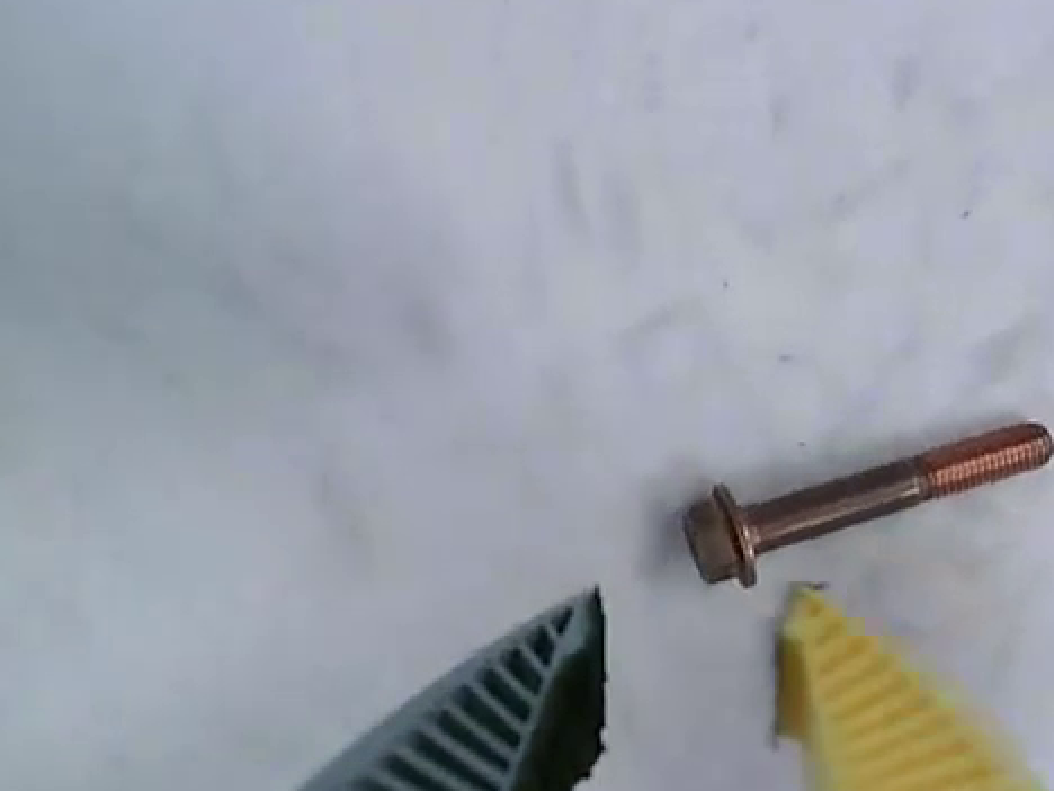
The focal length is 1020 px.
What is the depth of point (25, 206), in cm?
17.0
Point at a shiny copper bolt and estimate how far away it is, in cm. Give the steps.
Location: (728, 535)
Opposite edges: (691, 553), (989, 430)
Span in the image = √((989 - 691)² + (553 - 430)²) = 322 px
True span ≈ 5.9 cm
Depth = focal length · true span / span in the image = 1020 · 5.9 / 322 = 18.7 cm
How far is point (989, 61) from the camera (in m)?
0.178
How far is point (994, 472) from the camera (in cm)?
18.3
